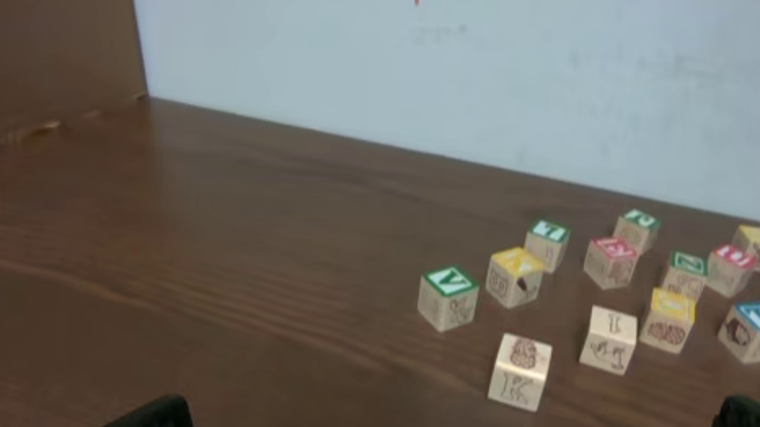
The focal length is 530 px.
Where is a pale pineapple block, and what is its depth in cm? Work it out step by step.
Position in the image: (671, 312)
Edges: (660, 347), (677, 296)
Size in pixels = √((677 − 660)² + (347 − 296)²) = 54 px
Actual size ≈ 3.8 cm
Distance from the camera = focal length × actual size ÷ size in pixels = 530 × 3.8 ÷ 54 = 37.3 cm
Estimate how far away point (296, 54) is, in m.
0.619
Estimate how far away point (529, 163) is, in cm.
61.9
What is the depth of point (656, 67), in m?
0.539
